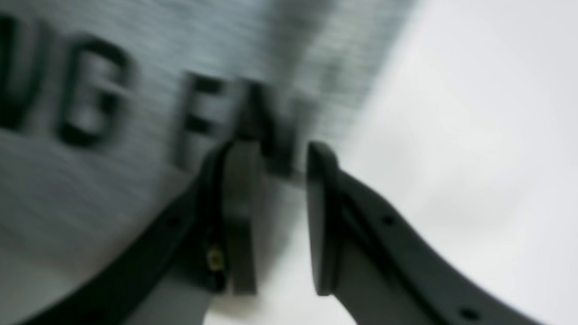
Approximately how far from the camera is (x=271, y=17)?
14.3 centimetres

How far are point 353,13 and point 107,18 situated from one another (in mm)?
95

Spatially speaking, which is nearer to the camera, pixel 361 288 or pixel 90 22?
pixel 361 288

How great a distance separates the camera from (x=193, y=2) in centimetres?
14.1

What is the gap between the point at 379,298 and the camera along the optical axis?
0.235 feet

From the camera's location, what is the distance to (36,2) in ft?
0.44

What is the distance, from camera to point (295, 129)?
145 mm

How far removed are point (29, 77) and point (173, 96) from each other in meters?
0.05

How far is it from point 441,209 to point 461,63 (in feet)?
0.21

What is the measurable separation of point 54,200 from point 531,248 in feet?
0.68

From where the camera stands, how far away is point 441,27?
0.15 meters

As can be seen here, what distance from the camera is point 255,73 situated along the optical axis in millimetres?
142

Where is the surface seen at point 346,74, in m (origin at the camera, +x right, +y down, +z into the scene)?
(0.023, -0.035, 0.150)

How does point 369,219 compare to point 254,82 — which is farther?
point 254,82

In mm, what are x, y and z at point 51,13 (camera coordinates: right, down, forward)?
(-88, -55, 135)

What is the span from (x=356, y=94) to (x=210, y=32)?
0.06 m

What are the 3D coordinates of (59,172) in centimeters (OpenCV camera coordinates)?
(-8.7, 0.4, 13.5)

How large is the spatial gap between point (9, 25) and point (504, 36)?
7.66 inches

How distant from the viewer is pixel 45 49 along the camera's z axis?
135 millimetres

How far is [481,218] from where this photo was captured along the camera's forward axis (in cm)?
16.4

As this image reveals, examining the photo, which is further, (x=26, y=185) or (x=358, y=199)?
(x=26, y=185)
